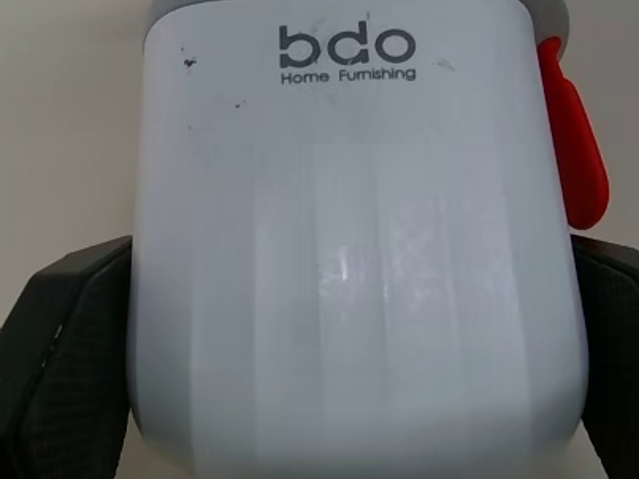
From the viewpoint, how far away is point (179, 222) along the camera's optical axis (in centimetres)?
7.8

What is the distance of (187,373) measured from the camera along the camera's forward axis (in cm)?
7.1

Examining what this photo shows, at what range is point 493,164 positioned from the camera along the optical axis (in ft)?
0.261

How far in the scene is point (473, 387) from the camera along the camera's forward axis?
0.229 feet

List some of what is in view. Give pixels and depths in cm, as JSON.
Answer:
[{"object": "soap case", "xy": [348, 157], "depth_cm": 7.8}]

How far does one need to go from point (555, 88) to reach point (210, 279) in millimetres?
67

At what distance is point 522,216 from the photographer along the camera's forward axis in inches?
3.08

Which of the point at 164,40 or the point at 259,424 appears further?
the point at 164,40

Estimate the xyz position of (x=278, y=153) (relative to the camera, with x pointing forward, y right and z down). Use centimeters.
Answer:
(7.9, -0.5, -1.1)

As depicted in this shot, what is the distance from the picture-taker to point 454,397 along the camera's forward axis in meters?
0.069

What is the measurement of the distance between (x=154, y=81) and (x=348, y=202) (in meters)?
0.035

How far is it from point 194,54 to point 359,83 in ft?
0.078

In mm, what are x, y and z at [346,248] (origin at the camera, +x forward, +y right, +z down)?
(74, 3, 1)

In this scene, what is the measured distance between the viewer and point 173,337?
0.073 m

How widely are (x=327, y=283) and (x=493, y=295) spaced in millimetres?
19

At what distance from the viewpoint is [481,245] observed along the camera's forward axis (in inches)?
2.96
